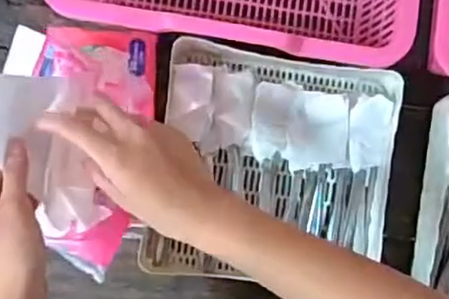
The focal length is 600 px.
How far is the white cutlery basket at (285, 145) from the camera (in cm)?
56.1
